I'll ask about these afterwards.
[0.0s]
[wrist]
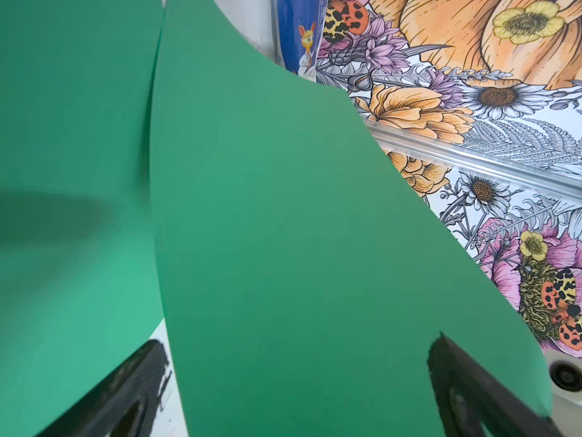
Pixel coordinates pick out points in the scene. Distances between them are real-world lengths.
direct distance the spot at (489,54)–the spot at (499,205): 0.391m
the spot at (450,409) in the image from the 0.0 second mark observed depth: 0.086m
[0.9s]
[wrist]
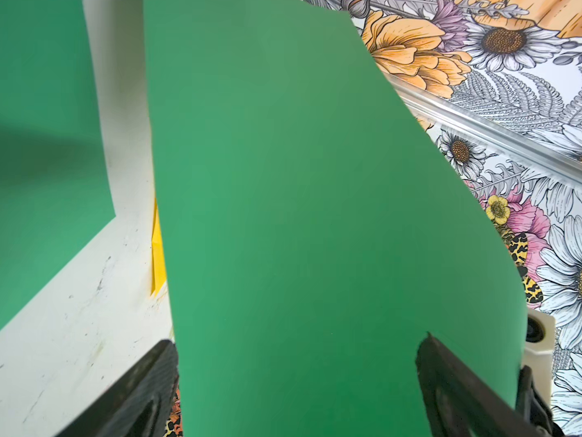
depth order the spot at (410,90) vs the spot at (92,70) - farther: the spot at (410,90)
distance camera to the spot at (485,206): 0.616m
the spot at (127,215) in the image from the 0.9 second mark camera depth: 0.160m
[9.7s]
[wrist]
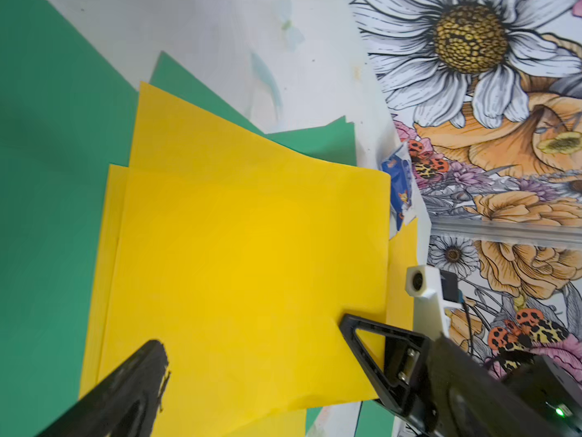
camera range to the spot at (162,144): 0.161m
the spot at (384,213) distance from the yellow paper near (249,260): 0.163m
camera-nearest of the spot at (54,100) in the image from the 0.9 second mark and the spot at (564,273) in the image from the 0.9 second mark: the spot at (54,100) in the image from the 0.9 second mark
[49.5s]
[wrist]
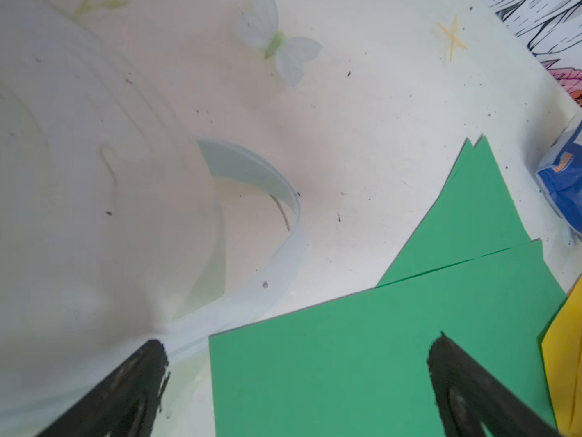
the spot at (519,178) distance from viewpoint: 0.231m
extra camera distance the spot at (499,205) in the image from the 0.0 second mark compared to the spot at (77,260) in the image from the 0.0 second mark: 0.508m
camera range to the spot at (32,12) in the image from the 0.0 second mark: 0.069m
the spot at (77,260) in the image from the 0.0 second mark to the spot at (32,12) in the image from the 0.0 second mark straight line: 0.076m
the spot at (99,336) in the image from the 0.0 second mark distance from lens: 0.135m
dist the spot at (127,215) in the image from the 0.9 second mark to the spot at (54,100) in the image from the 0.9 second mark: 0.080m
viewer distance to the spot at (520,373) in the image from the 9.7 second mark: 0.263m
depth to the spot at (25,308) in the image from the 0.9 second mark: 0.113m
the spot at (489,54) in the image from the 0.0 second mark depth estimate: 0.341m
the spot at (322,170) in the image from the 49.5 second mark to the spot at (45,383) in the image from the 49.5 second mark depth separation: 0.046m
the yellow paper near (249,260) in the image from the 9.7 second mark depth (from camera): 0.216m
